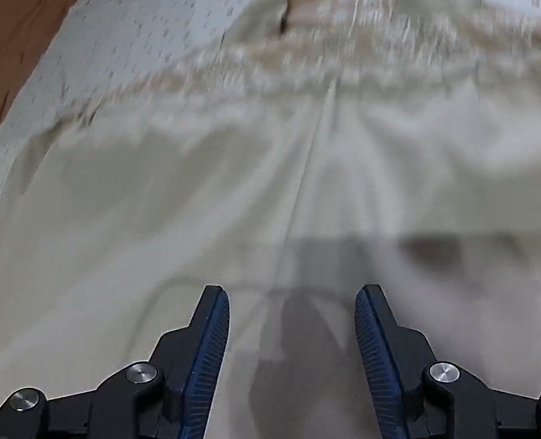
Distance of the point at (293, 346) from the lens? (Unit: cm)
17 cm
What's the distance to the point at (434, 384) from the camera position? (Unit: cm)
7 cm
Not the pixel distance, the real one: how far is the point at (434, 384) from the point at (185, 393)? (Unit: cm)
5 cm
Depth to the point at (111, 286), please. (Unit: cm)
23 cm
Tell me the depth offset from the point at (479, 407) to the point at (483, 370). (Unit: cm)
7 cm
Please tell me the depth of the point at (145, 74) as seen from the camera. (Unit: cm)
33 cm
